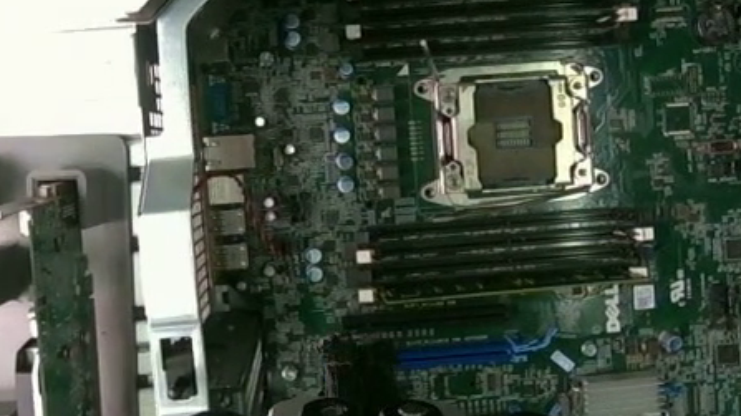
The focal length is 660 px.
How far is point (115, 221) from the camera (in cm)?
36.4
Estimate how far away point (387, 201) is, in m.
0.350
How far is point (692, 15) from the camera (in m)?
0.350
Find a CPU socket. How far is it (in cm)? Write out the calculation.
Position in the image: (513, 131)
Edges: (436, 139), (588, 129)
Size in the image = sqrt((588 - 436)^2 + (139 - 129)^2) = 152 px
True size: about 8.2 cm
Distance = focal length * true size / size in the image = 660 * 8.2 / 152 = 35.6 cm
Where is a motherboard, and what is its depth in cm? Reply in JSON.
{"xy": [486, 178], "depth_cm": 34.9}
